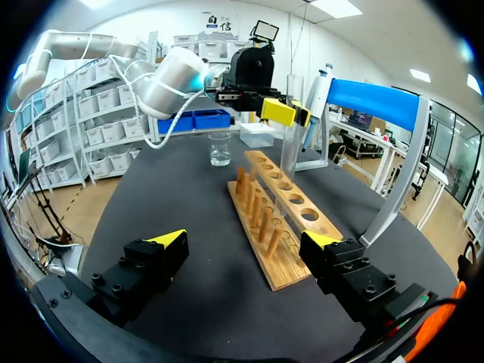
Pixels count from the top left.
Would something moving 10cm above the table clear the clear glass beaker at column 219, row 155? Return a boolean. true
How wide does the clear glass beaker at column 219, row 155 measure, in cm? 5.2cm
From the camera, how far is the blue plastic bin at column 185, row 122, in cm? 161.6cm
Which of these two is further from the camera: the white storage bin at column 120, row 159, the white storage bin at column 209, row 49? the white storage bin at column 120, row 159
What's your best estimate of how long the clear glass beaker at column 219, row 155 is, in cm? 9.6cm
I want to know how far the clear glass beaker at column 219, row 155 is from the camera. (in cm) 43.5cm
